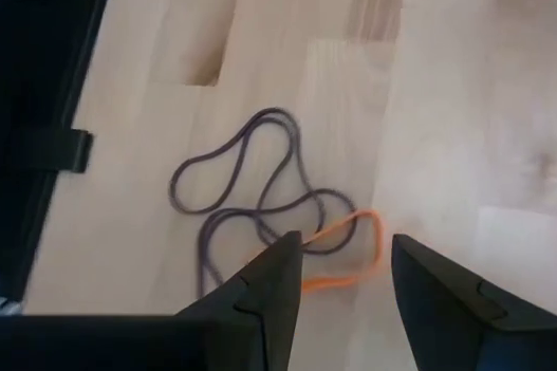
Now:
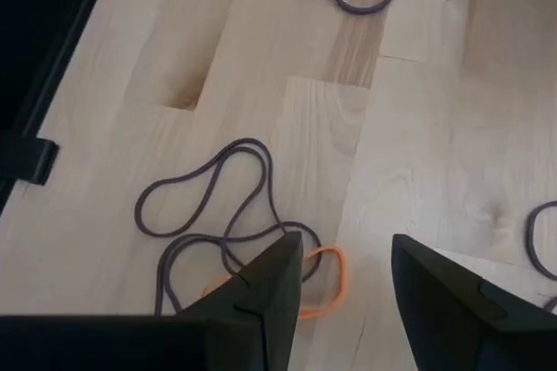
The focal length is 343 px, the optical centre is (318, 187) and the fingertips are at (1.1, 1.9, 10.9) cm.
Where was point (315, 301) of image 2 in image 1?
[355, 266]
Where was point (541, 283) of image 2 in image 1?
out of view
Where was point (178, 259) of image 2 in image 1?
[214, 234]
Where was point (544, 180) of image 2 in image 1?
out of view
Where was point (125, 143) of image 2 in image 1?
[153, 126]
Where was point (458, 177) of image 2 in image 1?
[499, 127]
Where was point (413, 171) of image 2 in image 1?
[448, 127]
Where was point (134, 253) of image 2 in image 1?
[173, 231]
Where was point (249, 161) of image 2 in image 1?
[276, 131]
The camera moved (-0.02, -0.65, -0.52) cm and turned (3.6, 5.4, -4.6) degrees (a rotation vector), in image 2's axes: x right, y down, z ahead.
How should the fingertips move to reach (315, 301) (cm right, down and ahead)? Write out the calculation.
Same point in image 1: (355, 266)
Lens distortion: small
Without the rotation = (355, 266) rotated by (-3.6, -5.4, 4.6) degrees = (316, 290)
Disparity in y = 290 − 301 = -11 px
Pixels from centre = 290 − 187 = 103 px
Depth = (focal length × move down − pixels from centre × move ahead) ÷ disparity = (343 × (-0.65) − 103 × (-0.52)) ÷ (-11) = (-222.95 − (-53.56)) ÷ (-11) = -169.39 ÷ (-11) = 15.4 cm
Right of the camera = (x − centre x) × depth ÷ focal length = (315 − 318) × 15.4 ÷ 343 = -0.1 cm
Down from the camera = (y − centre y) × depth ÷ focal length = (301 − 187) × 15.4 ÷ 343 = 5.1 cm
Offset = (right, down, depth) − fingertips = (-0.1, 5.1, 15.4) − (1.1, 1.9, 10.9) = (-1.2, 3.2, 4.5) cm
If I closed now, would that point be between the fingertips? no
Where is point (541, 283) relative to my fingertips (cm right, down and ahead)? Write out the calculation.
Same point in image 1: out of view, so can't triangulate
Depth by eye ≈ 15.5 cm
Right of the camera = (x − centre x) × depth ÷ focal length = (541 − 318) × 15.5 ÷ 343 = 10.1 cm
Down from the camera = (y − centre y) × depth ÷ focal length = (283 − 187) × 15.5 ÷ 343 = 4.3 cm
Offset = (right, down, depth) − fingertips = (10.1, 4.3, 15.5) − (1.1, 1.9, 10.9) = (9.0, 2.4, 4.6) cm
If I closed now, would that point be between the fingertips? no
